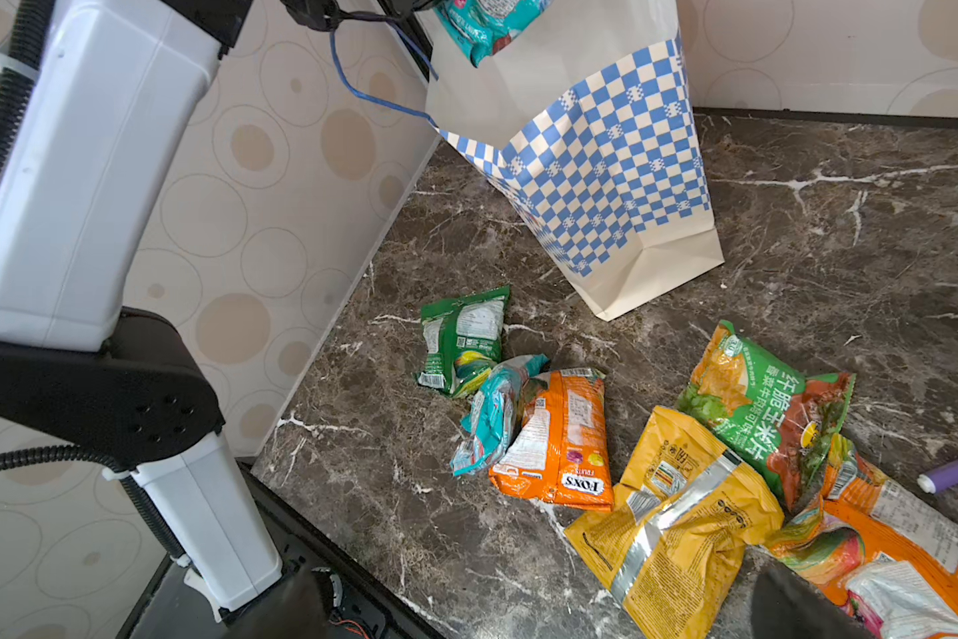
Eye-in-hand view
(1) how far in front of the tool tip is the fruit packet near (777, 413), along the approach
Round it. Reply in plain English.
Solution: In the pointing direction, the distance still to close between the jaws and the fruit packet near (777, 413) is 28 centimeters.
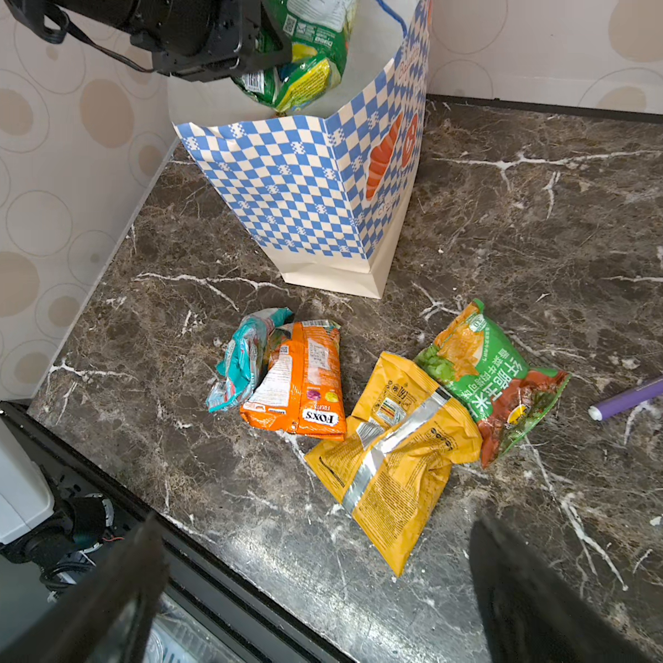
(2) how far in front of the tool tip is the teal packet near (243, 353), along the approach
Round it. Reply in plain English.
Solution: In the pointing direction, the distance still to close between the jaws and the teal packet near (243, 353) is 32 centimeters.
